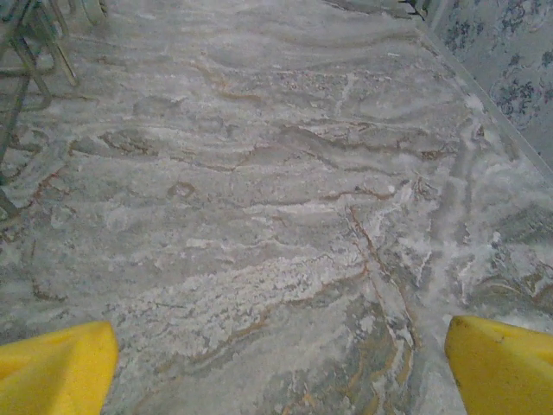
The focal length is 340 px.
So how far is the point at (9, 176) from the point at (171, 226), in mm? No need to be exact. 98 mm
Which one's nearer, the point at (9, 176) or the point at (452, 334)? The point at (452, 334)
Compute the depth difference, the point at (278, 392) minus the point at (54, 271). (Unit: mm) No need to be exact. -21 mm
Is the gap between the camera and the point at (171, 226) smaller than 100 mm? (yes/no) No
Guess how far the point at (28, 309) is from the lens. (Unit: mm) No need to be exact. 145 mm
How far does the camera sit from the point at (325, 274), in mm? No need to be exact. 167 mm
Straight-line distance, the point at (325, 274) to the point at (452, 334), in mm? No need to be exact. 80 mm
